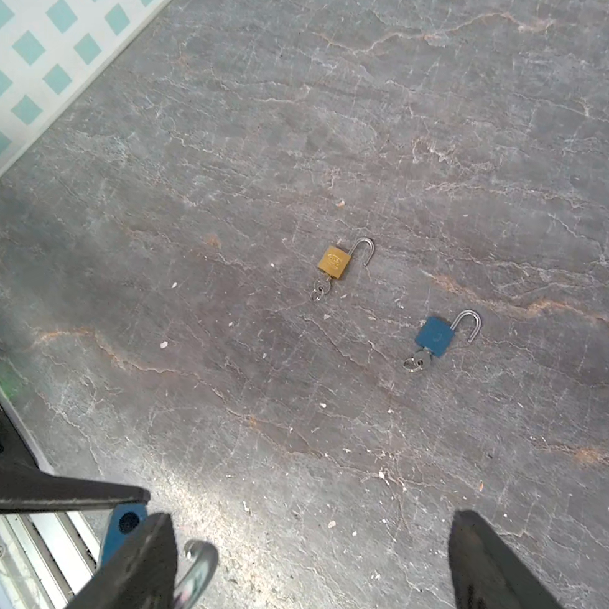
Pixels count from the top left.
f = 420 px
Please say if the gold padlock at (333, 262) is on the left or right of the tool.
right
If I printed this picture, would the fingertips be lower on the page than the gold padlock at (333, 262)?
yes
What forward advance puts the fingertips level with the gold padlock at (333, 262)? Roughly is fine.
12 inches
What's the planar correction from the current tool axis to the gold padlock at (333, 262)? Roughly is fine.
right by 1 inch and down by 2 inches
